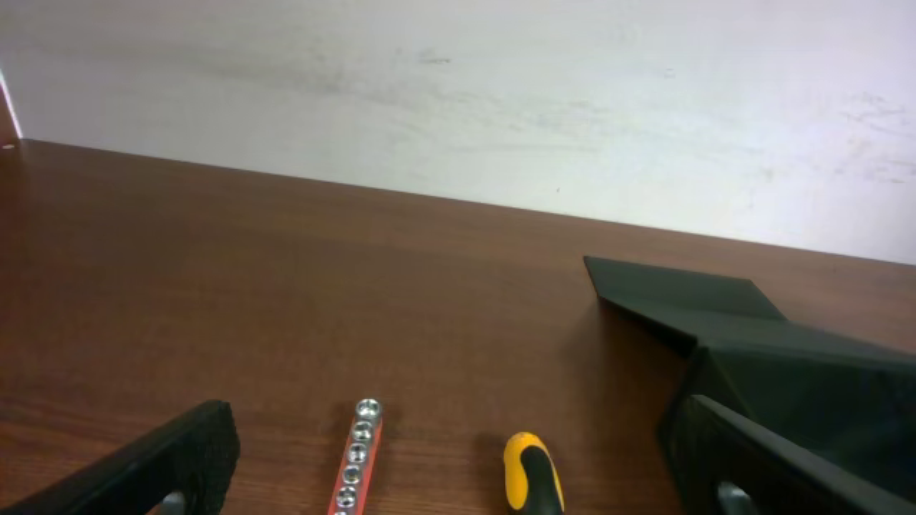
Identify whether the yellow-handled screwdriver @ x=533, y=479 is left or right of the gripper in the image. right
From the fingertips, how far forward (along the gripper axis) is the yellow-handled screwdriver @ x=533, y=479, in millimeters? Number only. 96
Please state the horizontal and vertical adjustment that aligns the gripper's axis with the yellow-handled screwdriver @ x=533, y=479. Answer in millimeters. 39 to the right / 139 down
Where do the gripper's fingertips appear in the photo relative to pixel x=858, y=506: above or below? above
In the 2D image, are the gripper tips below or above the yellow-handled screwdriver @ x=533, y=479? above
